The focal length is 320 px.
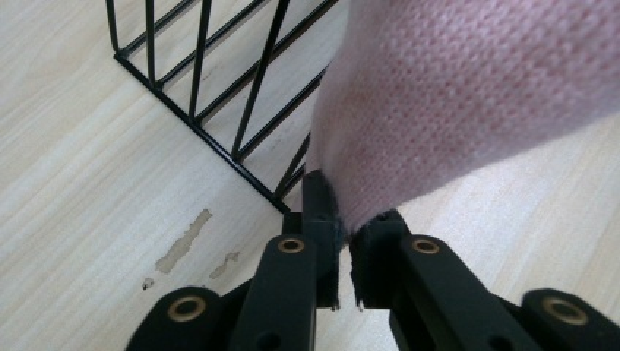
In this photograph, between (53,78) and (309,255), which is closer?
(309,255)

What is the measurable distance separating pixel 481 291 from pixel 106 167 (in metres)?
0.189

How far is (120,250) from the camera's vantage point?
167 mm

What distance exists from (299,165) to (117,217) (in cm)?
10.2

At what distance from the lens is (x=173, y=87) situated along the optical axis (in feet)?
0.621

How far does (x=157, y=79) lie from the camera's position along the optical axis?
0.622ft

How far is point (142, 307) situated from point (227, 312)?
0.132m

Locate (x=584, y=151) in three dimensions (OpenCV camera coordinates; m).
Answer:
(0.171, -0.015, 0.197)

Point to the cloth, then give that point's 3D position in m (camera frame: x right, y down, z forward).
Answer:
(468, 87), at (0.027, -0.015, 0.054)

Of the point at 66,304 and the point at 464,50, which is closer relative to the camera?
the point at 464,50

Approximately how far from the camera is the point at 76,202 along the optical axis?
17.1 cm

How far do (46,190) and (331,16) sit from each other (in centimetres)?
19.7

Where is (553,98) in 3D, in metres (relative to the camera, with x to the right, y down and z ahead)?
(0.037, -0.012, 0.048)

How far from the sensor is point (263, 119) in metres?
0.188

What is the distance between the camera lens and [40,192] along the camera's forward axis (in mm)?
171

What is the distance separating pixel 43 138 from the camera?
0.178 metres

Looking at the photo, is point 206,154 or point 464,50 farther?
point 206,154

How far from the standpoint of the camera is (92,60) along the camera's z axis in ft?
0.623
